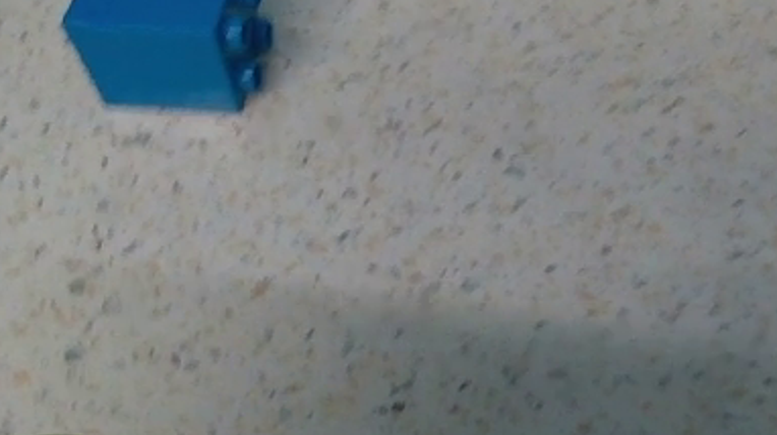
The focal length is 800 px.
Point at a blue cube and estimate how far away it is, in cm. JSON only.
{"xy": [165, 27], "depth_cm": 19.4}
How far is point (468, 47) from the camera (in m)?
0.24
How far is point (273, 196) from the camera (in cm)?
20.4
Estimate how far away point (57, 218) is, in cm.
19.9
